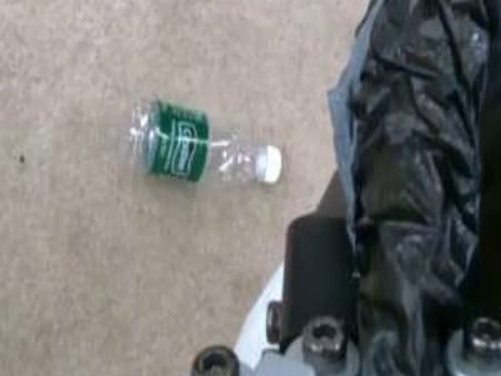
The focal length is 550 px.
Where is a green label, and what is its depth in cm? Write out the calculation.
Position in the image: (183, 128)
Opposite edges: (157, 139), (207, 144)
Apparent size = √((207 - 157)² + (144 - 139)²) = 50 px
Real size ≈ 4.9 cm
Distance = focal length × real size / apparent size = 550 × 4.9 / 50 = 53.9 cm
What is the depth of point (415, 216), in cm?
10.2
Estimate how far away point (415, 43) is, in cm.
11.2
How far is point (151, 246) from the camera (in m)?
0.548
